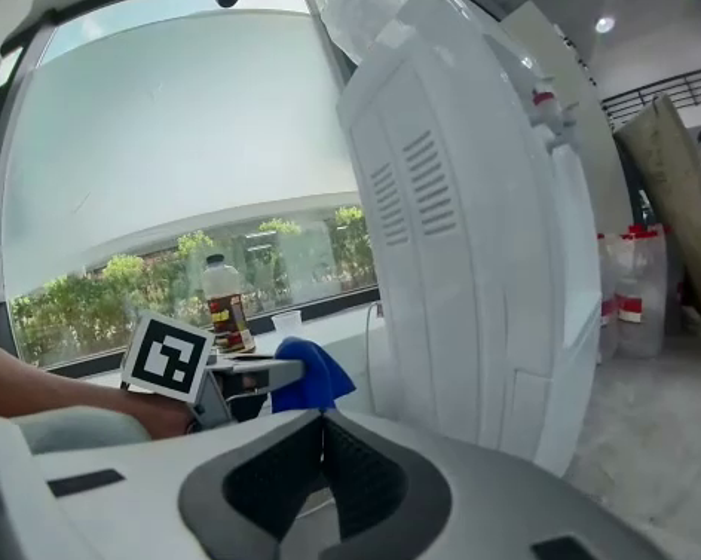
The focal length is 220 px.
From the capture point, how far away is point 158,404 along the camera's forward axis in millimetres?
141

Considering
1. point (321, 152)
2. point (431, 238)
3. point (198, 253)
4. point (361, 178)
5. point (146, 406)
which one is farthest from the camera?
point (321, 152)

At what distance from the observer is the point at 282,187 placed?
2.528 feet

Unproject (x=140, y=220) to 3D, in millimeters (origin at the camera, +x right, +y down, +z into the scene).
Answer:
(-694, -219, 562)

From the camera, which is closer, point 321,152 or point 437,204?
point 437,204

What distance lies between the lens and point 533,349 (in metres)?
0.17

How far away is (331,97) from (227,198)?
0.66 metres

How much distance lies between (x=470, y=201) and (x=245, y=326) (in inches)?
17.88

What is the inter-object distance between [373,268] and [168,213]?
0.81 meters

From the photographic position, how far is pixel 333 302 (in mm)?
767

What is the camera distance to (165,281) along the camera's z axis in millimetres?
645

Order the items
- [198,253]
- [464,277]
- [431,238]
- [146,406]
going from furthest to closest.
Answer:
[198,253], [431,238], [464,277], [146,406]

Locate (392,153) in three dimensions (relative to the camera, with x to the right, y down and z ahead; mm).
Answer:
(59, -170, 286)

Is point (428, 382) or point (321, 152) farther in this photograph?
point (321, 152)

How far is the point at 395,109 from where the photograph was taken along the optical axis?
0.25m

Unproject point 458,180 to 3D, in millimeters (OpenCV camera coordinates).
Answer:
(111, -102, 214)

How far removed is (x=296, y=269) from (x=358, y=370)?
1.622 ft

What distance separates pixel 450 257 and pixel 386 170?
0.15 metres

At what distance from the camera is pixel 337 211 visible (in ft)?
2.94

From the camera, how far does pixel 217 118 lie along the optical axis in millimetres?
669

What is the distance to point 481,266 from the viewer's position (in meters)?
0.21

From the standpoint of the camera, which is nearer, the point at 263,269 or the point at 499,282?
the point at 499,282

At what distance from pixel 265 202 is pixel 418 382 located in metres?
0.73
